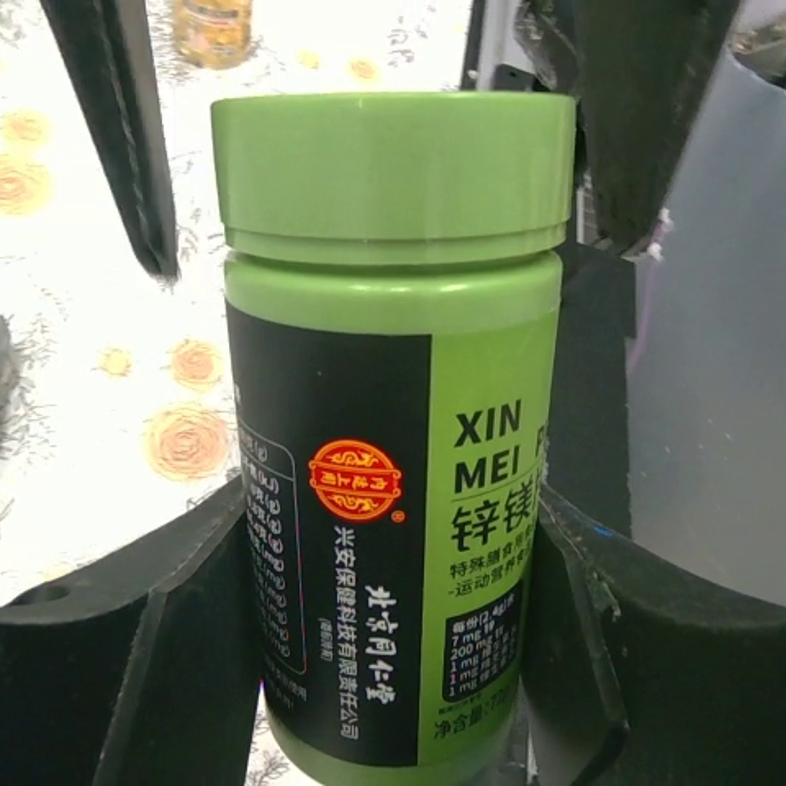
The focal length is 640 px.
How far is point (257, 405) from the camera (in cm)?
8.6
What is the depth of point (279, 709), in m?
0.110
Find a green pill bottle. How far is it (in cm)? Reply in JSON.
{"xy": [395, 220], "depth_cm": 6.9}
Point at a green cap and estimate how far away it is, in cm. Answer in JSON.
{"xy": [423, 176], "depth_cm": 6.8}
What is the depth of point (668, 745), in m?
0.061
